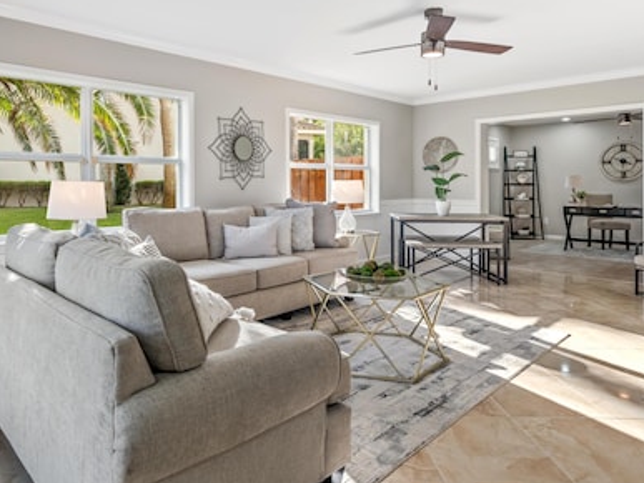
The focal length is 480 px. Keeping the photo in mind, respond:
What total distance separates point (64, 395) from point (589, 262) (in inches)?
298

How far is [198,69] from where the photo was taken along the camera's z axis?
447cm

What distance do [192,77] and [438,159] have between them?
4.14 metres

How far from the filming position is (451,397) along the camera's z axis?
9.08 ft

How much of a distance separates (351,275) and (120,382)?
2.03m

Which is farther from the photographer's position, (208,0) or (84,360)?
(208,0)

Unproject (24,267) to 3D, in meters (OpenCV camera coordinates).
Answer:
(-1.26, 0.11, 1.92)

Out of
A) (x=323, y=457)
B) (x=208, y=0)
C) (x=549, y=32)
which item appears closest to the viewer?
(x=323, y=457)

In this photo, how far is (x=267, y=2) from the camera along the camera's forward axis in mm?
3292

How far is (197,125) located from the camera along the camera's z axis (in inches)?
176

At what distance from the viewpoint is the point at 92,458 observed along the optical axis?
1261 millimetres

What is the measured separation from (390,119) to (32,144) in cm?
493

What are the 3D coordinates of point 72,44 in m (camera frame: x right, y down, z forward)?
(-1.98, -1.56, 3.51)

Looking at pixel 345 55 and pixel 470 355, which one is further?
pixel 345 55

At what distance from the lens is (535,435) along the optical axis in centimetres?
244

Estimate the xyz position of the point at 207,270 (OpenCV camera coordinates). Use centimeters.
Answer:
(-87, 21, 355)

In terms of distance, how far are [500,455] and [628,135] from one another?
880cm

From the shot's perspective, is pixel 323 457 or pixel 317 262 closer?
pixel 323 457

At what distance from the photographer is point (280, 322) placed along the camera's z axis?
4055 mm

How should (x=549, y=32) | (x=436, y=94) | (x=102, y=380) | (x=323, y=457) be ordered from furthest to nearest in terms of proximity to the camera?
(x=436, y=94) → (x=549, y=32) → (x=323, y=457) → (x=102, y=380)

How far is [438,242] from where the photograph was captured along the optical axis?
557 centimetres

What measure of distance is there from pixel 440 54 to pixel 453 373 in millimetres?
2207

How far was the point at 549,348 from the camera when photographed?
11.8 feet
